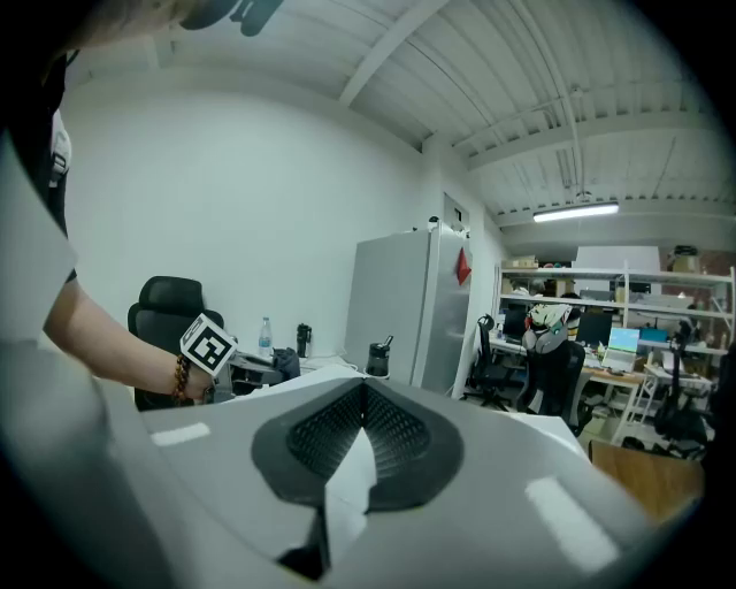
Q1. Find the distance between the spot at x=527, y=253 and the camera.
A1. Around 2.683 m.

Q2. What is the true 3D distance from the spot at x=421, y=154 to the spot at x=319, y=342?
A2. Roughly 2.009 m.

Q3. Which is at a greater distance from the camera, the spot at x=421, y=154 or the spot at x=228, y=284?
A3. Probably the spot at x=421, y=154.

Q4. how far apart the spot at x=303, y=224 and the spot at x=228, y=284
A4. About 0.544 m, straight-line.

Q5. distance camera the spot at x=322, y=219
A5. It's 1.034 m away.

Q6. What is the distance between the camera and the spot at x=303, y=224?
A6. About 0.971 m.

Q7. Please determine how far apart the spot at x=527, y=253 and the spot at x=405, y=343 are.
A7. That's roughly 3.723 m.

